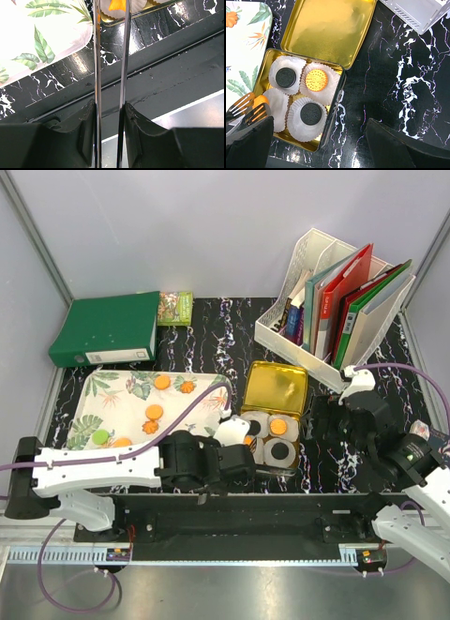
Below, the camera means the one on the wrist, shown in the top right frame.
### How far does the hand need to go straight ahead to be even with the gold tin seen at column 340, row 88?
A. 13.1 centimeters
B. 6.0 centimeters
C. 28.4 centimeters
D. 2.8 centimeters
A.

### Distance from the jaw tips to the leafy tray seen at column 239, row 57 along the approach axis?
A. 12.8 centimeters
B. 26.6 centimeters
B.

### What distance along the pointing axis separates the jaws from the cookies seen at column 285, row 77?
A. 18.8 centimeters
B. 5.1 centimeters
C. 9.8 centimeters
A.

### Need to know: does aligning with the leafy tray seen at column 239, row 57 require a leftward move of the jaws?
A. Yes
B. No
A.

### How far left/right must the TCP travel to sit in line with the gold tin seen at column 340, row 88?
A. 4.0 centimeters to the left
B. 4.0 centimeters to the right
B.

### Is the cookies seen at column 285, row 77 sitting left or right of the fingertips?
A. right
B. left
B.

